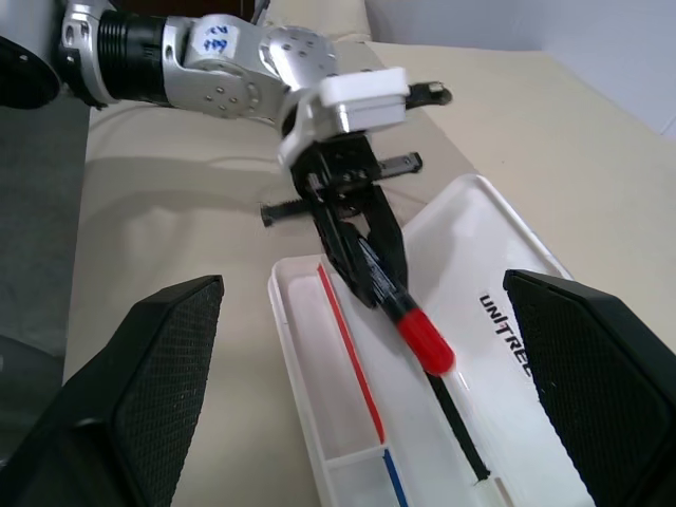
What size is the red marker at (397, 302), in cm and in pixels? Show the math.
Actual size ≈ 7.8 cm
Edges: (363, 253), (446, 371)
Size in pixels = √((446 - 363)² + (371 - 253)²) = 144 px
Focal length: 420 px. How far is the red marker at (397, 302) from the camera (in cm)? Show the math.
Depth = focal length × actual size / size in pixels = 420 × 7.8 / 144 = 22.8 cm
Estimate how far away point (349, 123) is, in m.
0.188
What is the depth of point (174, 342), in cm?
7.3
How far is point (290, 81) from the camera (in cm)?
26.4
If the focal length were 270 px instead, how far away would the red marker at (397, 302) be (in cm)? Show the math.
Depth = focal length × actual size / size in pixels = 270 × 7.8 / 144 = 14.6 cm
